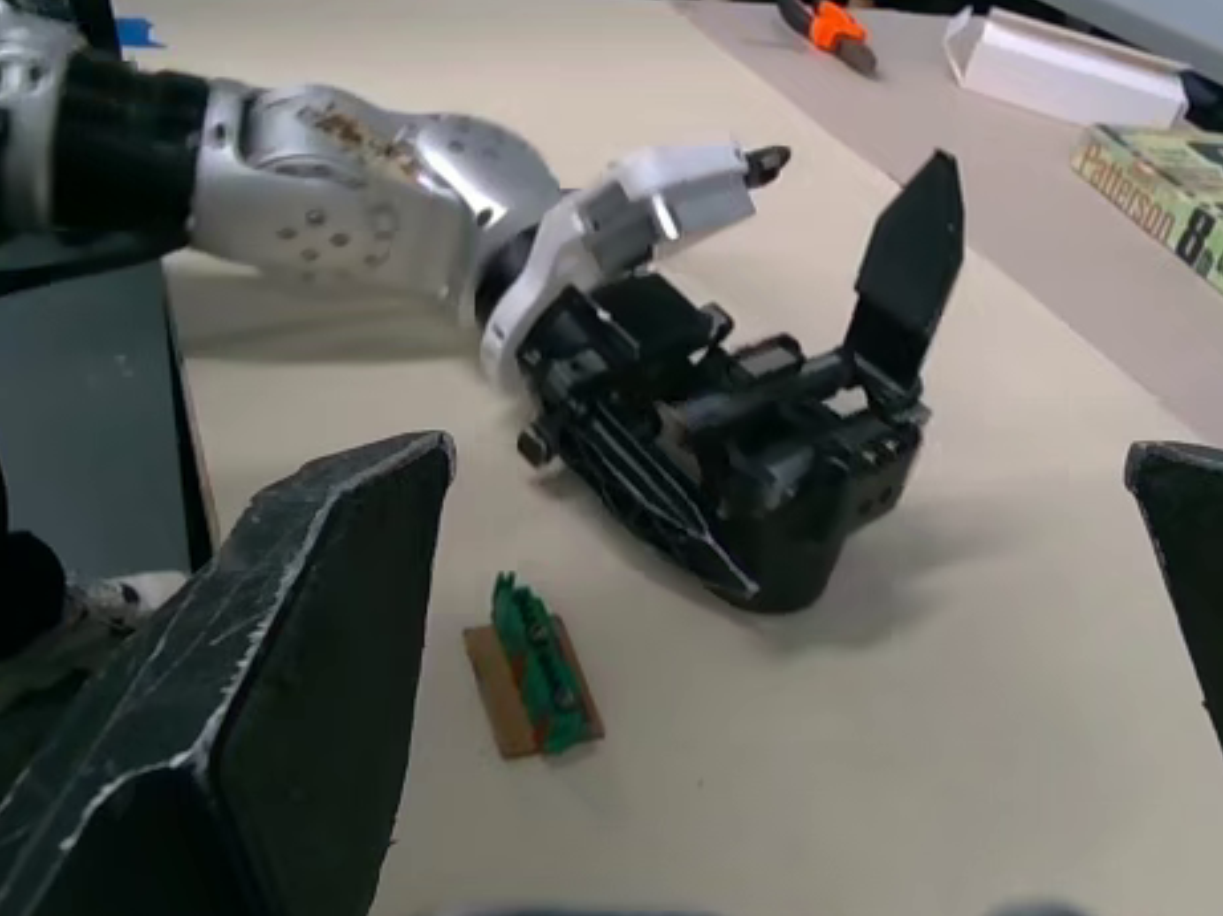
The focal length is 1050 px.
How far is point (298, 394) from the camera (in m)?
0.338
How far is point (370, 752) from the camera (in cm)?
7.9
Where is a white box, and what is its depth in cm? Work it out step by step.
Location: (1075, 78)
Edges: (946, 38), (1185, 111)
Size in pixels = sqrt((1185 - 946)^2 + (111 - 38)^2) = 250 px
Actual size ≈ 18.8 cm
Distance = focal length * actual size / size in pixels = 1050 * 18.8 / 250 = 79.0 cm
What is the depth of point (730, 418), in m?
0.277
